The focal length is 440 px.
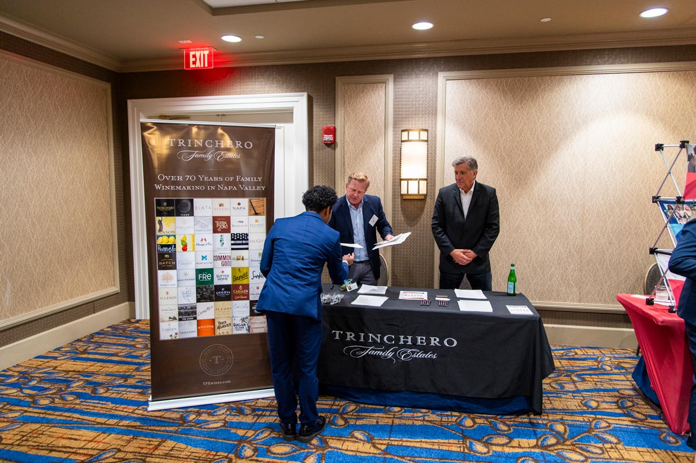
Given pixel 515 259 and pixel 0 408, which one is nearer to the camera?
pixel 0 408

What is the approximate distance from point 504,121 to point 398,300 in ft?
7.25

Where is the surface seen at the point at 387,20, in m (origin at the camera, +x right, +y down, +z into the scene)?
(0.32, -1.71, 3.59)

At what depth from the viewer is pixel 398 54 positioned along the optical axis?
431 centimetres

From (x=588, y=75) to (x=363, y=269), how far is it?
2.72 meters

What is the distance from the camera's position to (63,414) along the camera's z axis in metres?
2.90

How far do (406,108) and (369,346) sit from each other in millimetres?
2471

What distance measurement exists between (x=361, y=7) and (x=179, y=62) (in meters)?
2.37

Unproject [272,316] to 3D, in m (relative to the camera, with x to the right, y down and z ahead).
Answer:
(-0.42, 0.47, 2.47)

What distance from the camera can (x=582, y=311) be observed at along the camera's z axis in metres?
4.21

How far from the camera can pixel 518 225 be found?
423 cm

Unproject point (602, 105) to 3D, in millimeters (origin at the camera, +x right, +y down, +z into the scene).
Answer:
(2311, -1138, 4020)

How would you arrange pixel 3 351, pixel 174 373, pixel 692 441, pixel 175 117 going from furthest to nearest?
pixel 175 117 → pixel 3 351 → pixel 174 373 → pixel 692 441

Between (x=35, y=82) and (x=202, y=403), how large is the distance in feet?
10.5

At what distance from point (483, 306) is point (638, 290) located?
2.21 meters

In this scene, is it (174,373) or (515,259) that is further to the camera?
(515,259)

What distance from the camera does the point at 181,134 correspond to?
2.89m

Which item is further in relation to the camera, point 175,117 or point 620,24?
point 175,117

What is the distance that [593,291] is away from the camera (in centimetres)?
417

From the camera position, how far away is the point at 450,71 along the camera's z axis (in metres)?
4.24

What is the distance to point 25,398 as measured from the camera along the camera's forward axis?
312 cm

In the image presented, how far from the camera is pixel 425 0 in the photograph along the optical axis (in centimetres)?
319

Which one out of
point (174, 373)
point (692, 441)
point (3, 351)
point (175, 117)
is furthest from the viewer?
point (175, 117)
